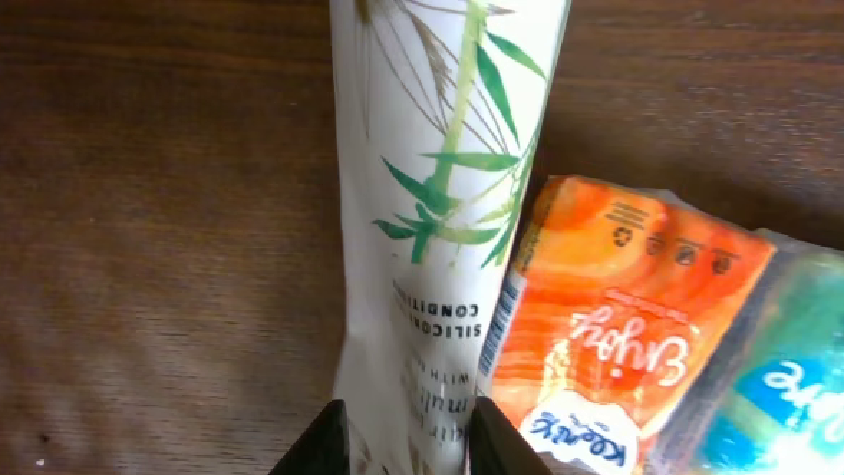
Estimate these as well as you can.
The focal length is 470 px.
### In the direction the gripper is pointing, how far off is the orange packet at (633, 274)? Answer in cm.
2.3 cm

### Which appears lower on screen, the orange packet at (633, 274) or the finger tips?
the finger tips

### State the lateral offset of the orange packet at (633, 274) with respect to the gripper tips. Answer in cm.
right: 5.1 cm

